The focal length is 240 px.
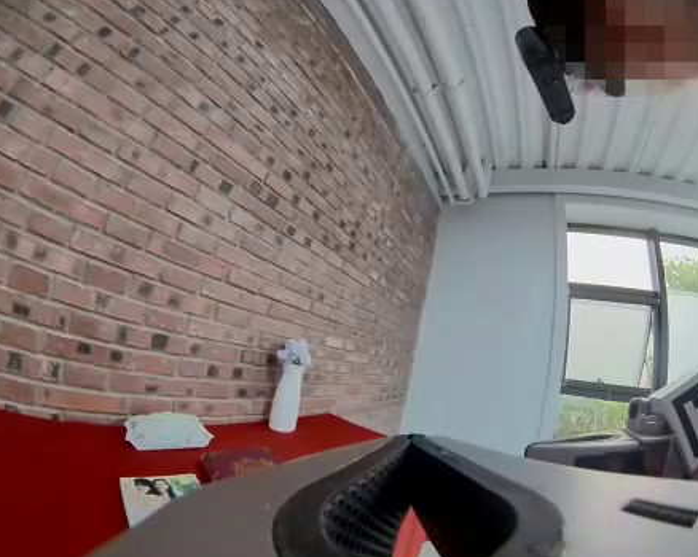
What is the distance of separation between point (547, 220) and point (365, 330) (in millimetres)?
1768

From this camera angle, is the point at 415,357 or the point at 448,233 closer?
the point at 415,357

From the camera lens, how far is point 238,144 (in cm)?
73.8

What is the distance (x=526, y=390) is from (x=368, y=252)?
56.51 inches

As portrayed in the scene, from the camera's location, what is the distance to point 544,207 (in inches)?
64.57

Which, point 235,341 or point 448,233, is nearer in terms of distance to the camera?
point 235,341

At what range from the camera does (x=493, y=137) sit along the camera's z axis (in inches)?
64.91

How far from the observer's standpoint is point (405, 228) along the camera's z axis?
1.644 metres

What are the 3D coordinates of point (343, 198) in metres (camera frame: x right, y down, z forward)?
(-0.033, -0.378, 1.141)

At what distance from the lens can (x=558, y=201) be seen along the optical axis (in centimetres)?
156.6

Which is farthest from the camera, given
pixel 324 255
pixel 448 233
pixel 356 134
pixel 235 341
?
pixel 448 233

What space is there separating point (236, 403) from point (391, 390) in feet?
3.702

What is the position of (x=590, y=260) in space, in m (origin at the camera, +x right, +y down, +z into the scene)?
(2.104, -0.263, 1.489)

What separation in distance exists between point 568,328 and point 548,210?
104.2cm

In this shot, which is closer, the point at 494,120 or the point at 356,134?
the point at 356,134

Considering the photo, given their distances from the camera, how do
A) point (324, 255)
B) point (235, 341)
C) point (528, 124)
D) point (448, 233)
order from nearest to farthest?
1. point (235, 341)
2. point (324, 255)
3. point (528, 124)
4. point (448, 233)

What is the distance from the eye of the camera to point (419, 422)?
5.233 feet

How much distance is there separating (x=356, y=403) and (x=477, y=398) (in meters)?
0.930

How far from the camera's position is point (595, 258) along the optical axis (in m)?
1.466

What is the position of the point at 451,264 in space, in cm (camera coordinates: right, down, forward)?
(87.3, -13.6, 194.4)

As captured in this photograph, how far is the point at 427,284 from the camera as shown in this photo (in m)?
1.998

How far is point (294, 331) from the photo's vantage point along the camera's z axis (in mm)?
933

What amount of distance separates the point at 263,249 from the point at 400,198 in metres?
1.063
